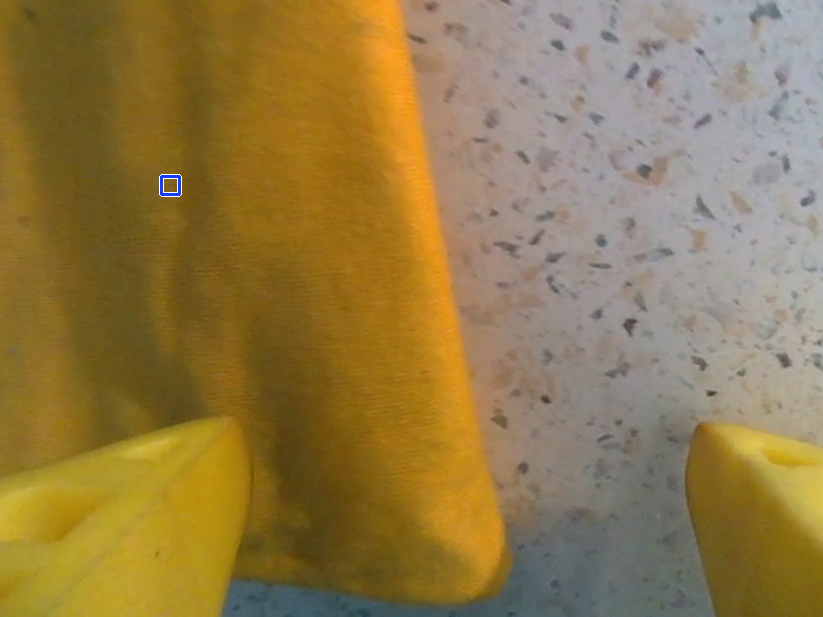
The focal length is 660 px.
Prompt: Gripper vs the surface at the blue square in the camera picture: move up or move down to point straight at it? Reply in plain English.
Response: To line up on the surface at the blue square, the camera view shows the gripper should go up.

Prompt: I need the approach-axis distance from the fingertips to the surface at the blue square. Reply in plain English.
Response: To be level with the surface at the blue square, the gripper must still advance 27 mm.

